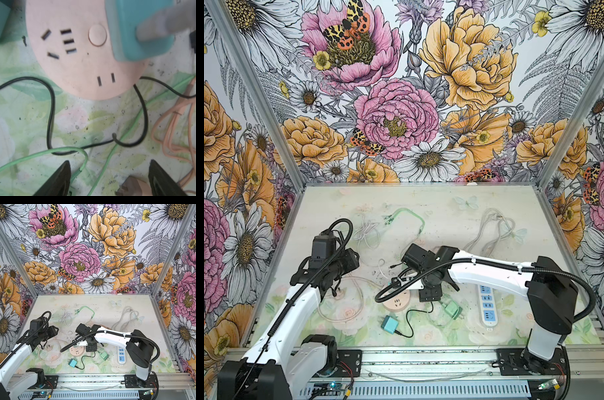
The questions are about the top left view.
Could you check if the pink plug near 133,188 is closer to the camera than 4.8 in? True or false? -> false
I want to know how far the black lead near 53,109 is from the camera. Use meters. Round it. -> 0.13 m
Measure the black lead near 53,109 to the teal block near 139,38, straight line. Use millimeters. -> 112 mm
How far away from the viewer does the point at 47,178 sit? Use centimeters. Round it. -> 16 cm
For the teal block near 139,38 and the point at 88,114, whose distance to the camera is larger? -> the point at 88,114
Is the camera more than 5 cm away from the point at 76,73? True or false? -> true
